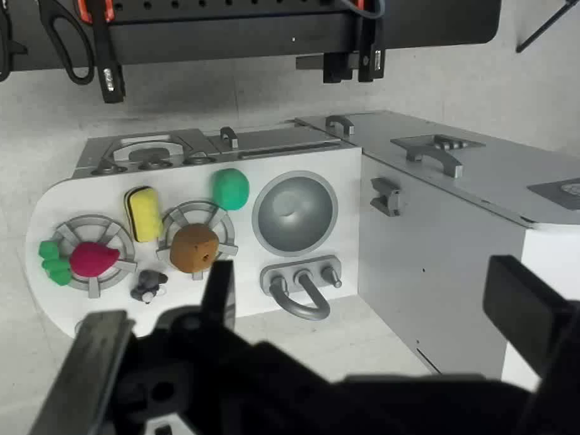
Real-world size check: the grey round sink near (295, 217) or the brown plushie near (193, 247), which is smaller?
=> brown plushie
In comparison with the tall white cabinet near (430, 253), is the brown plushie near (193, 247) positioned left or right in the photo?
=> left
To move the tall white cabinet near (430, 253) onto the spot where the green plushie near (231, 189) is, which way and how far in camera left/right, up/down and forward/back? In centimeters, please.
=> 30.1 left, then 10.1 up, then 8.9 forward
Would the robot find the green plushie near (231, 189) narrow enough for its fingers, which open to 12 cm?
=> yes
If the grey faucet near (306, 311) is your reference, is the grey round sink near (295, 217) up or down in this image?
=> up
